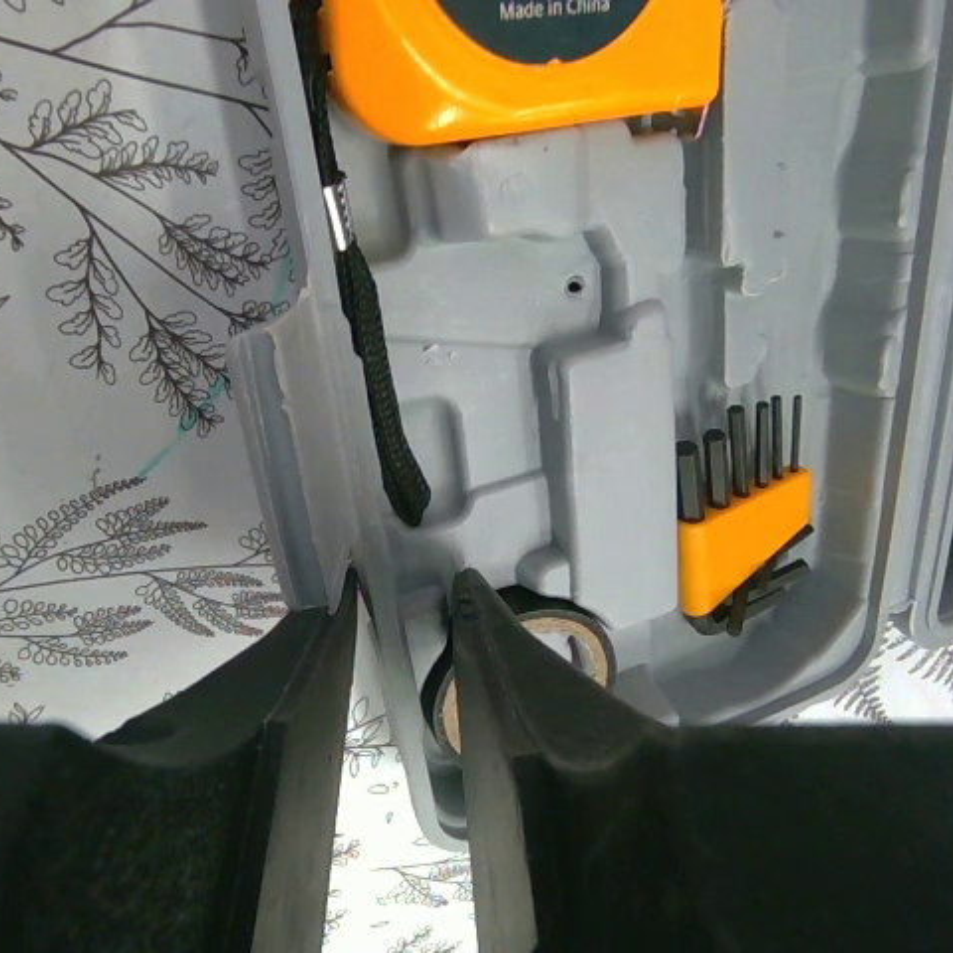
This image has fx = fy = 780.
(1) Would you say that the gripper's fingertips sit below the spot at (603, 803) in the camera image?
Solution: No
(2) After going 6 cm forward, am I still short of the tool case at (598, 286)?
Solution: No
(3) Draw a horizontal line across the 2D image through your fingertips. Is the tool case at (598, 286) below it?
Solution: No
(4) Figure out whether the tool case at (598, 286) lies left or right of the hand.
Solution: Right
